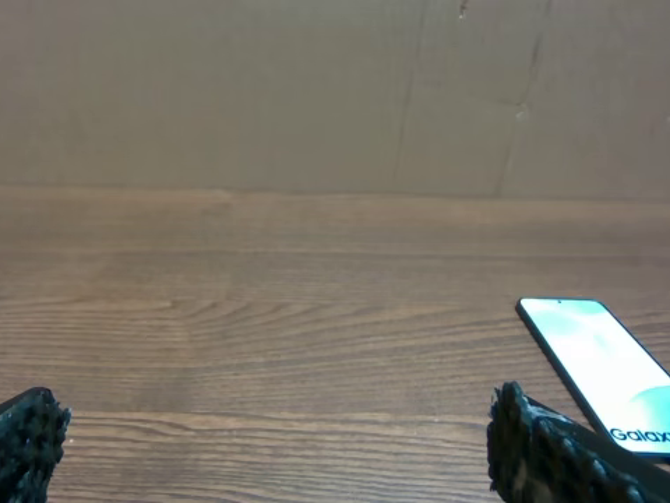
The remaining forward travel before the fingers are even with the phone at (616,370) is 18.9 cm.
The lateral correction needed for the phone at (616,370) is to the right.
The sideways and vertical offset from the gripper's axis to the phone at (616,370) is 24.7 cm right and 15.2 cm down.
